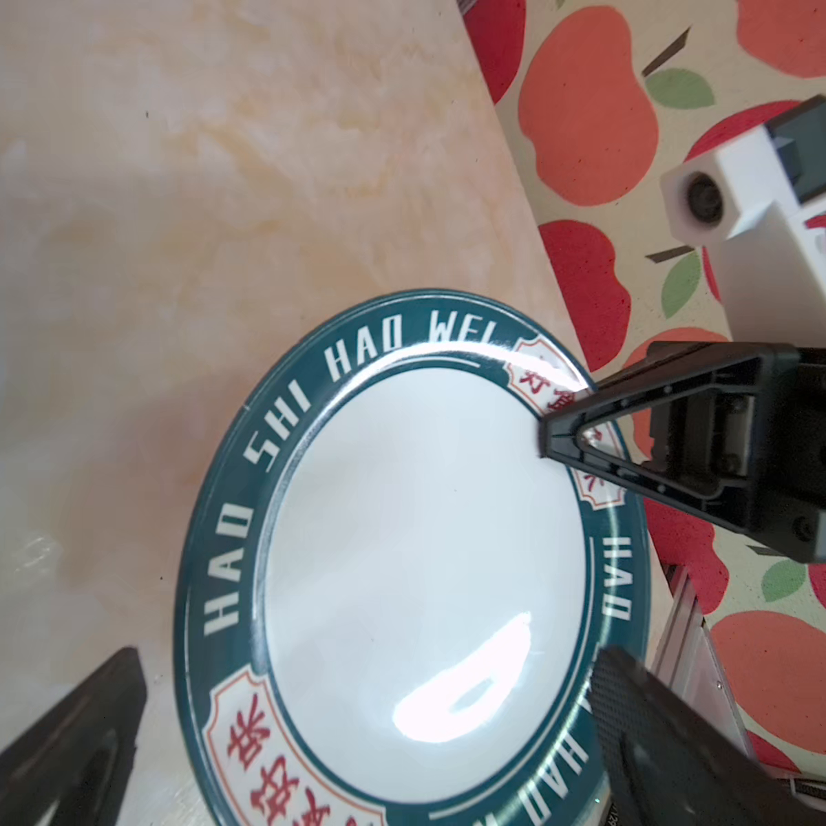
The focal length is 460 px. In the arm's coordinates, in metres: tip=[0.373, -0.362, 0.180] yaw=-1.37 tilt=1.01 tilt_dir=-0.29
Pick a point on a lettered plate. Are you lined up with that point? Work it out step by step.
Lettered plate: at (414, 575)
Going straight down, the gripper lands at: (266, 653)
Offset right in the image ≈ 0.053 m
Offset up in the image ≈ 0.021 m
Image right, in the arm's axes = (cos(yaw), sin(yaw)) = (cos(-1.37), sin(-1.37)) = (0.199, -0.980)
Image up, in the arm's axes = (-sin(yaw), cos(yaw)) = (0.980, 0.199)
Move = offset right × image right + offset up × image up = 0.053 × (0.199, -0.980) + 0.021 × (0.980, 0.199) = (0.031, -0.048) m
New position = tip + move = (0.373, -0.362) + (0.031, -0.048) = (0.404, -0.410) m
Distance to move = √(0.031² + (-0.048)²) = 0.057 m
Lined up (within 0.02 m)? 0.057 ≥ 0.02, so no
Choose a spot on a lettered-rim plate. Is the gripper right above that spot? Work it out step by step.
Lettered-rim plate: at (428, 328)
Going straight down, the gripper lands at: (266, 653)
Offset right in the image ≈ 0.036 m
Offset up in the image ≈ 0.094 m
Image right, in the arm's axes = (cos(yaw), sin(yaw)) = (cos(-1.37), sin(-1.37)) = (0.199, -0.980)
Image up, in the arm's axes = (-sin(yaw), cos(yaw)) = (0.980, 0.199)
Move = offset right × image right + offset up × image up = 0.036 × (0.199, -0.980) + 0.094 × (0.980, 0.199) = (0.099, -0.017) m
New position = tip + move = (0.373, -0.362) + (0.099, -0.017) = (0.472, -0.379) m
Distance to move = √(0.099² + (-0.017)²) = 0.100 m
Lined up (within 0.02 m)? 0.100 ≥ 0.02, so no
